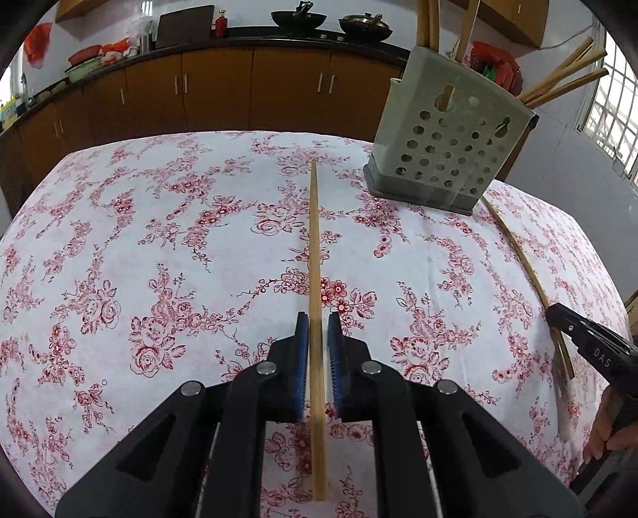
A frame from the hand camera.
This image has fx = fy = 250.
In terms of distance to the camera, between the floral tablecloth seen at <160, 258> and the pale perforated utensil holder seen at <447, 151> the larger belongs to the pale perforated utensil holder.
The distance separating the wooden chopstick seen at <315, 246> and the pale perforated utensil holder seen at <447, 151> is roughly 0.144 meters.
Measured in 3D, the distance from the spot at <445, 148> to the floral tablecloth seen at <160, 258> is 0.238 meters.
